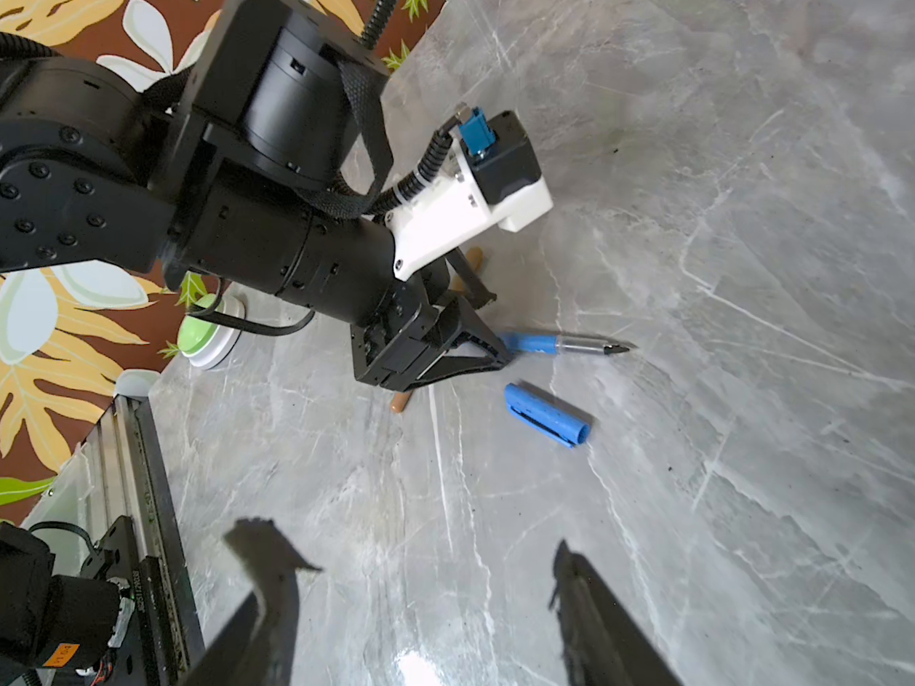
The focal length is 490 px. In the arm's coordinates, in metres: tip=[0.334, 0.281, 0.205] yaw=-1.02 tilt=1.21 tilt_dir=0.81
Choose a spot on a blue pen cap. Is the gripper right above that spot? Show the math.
Blue pen cap: at (527, 407)
Spot straight below the gripper: (653, 655)
Gap right in the image ≈ -0.038 m
Gap up in the image ≈ 0.120 m
Image right, in the arm's axes = (cos(yaw), sin(yaw)) = (cos(-1.02), sin(-1.02)) = (0.523, -0.852)
Image up, in the arm's axes = (-sin(yaw), cos(yaw)) = (0.852, 0.523)
Move = gap right × image right + gap up × image up = -0.038 × (0.523, -0.852) + 0.120 × (0.852, 0.523) = (0.082, 0.095) m
Goal = tip + move = (0.334, 0.281) + (0.082, 0.095) = (0.416, 0.376) m
Distance to move = √(0.082² + 0.095²) = 0.125 m
Lined up (within 0.02 m)? 0.125 ≥ 0.02, so no
